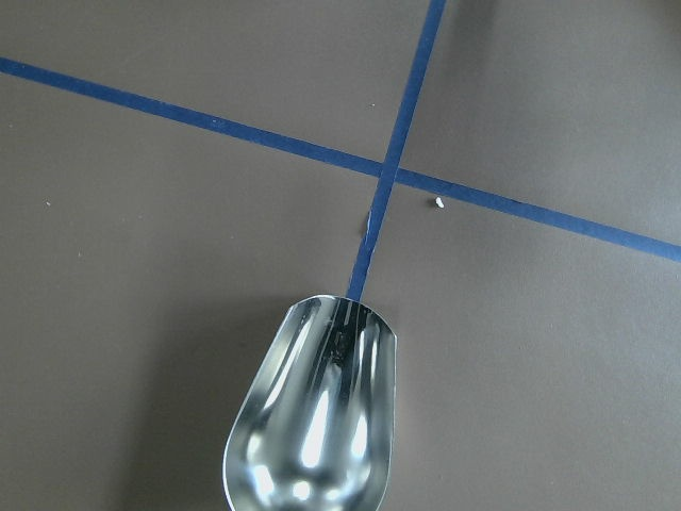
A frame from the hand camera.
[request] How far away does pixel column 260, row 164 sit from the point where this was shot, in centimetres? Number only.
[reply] 32.9
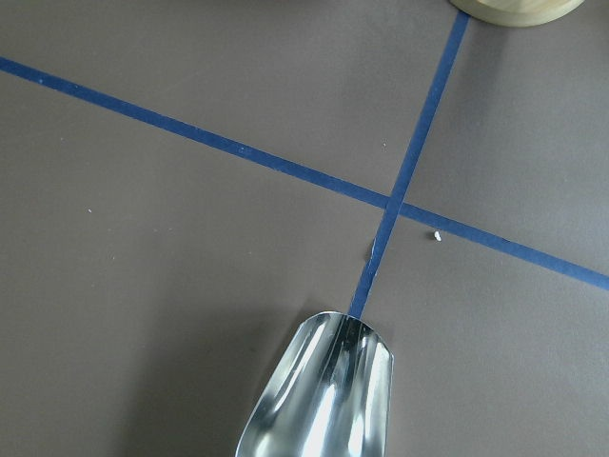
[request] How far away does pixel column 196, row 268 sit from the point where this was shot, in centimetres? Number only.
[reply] 32.9
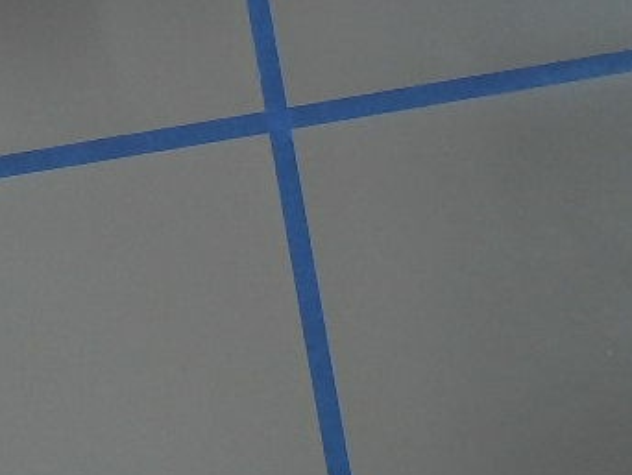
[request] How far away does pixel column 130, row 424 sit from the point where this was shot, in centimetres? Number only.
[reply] 36.7
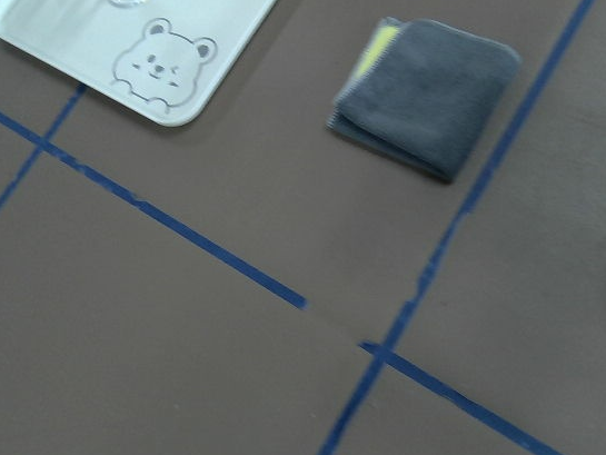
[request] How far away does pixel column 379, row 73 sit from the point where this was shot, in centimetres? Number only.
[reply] 45.5
